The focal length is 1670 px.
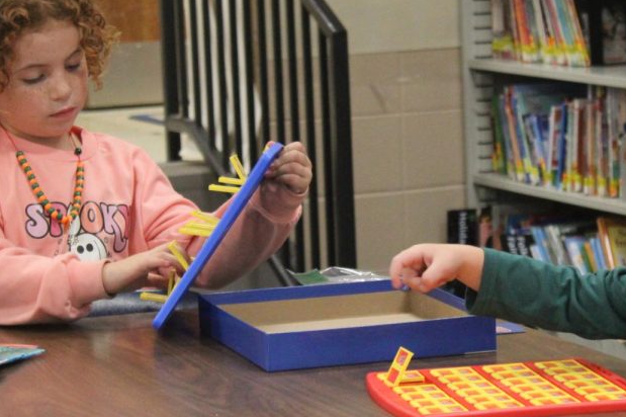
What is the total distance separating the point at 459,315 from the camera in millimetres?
1955

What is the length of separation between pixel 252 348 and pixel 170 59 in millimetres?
2699

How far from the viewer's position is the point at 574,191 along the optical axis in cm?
458

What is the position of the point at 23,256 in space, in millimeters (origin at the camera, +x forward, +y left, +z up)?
(2294, 393, -66)

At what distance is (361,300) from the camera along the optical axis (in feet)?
6.82

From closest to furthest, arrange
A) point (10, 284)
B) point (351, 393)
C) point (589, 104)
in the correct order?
point (351, 393) < point (10, 284) < point (589, 104)

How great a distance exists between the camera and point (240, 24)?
192 inches

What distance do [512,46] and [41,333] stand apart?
2.82m

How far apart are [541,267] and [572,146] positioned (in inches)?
104

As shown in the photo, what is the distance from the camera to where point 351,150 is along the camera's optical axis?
13.6 ft

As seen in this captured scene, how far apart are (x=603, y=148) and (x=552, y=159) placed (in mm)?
195

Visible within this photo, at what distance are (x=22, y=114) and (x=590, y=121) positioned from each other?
2.32m

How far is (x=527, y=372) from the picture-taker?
5.77 feet

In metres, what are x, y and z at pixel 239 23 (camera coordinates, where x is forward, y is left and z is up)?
(4.86, 0.21, 0.53)

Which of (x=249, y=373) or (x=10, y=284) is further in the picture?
(x=10, y=284)

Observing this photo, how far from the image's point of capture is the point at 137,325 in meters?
2.17

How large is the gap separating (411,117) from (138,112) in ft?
4.29

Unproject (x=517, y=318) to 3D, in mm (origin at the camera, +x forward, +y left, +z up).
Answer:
(1945, -238, -128)

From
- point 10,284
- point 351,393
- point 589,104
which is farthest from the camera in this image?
point 589,104

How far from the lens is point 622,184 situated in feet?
14.4

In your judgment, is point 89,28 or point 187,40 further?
point 187,40

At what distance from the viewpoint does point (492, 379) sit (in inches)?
68.2
